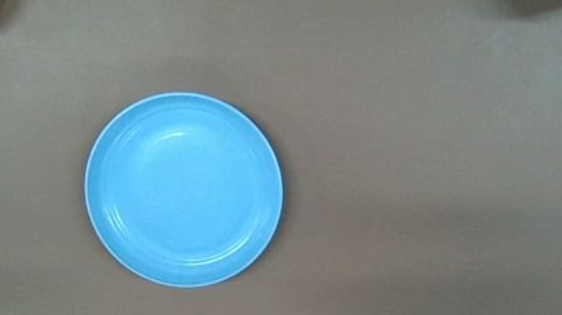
Query: Exceeds 10 centimeters in width: the blue plate?
[a] No [b] Yes
Result: [b]
